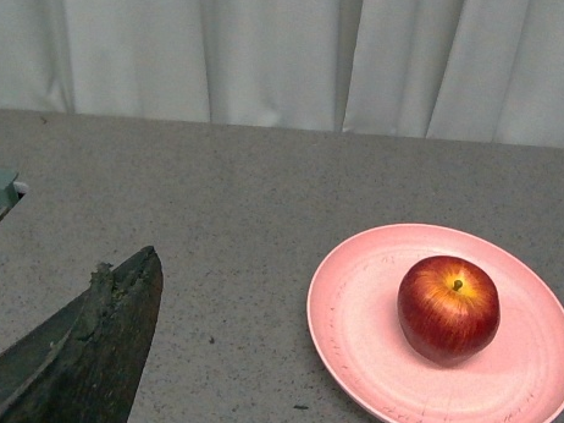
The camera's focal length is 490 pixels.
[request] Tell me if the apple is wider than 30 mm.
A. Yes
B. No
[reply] A. Yes
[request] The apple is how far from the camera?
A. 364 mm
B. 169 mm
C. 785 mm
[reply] A. 364 mm
